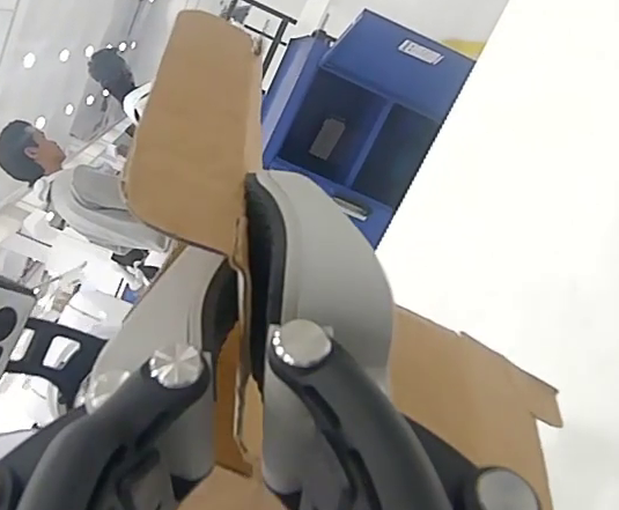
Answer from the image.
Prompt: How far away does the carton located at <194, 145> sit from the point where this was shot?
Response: 12.4 centimeters

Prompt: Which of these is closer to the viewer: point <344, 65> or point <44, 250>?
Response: point <344, 65>

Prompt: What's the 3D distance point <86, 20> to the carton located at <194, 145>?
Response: 762.9 centimeters

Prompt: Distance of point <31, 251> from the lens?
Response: 608.6 centimeters

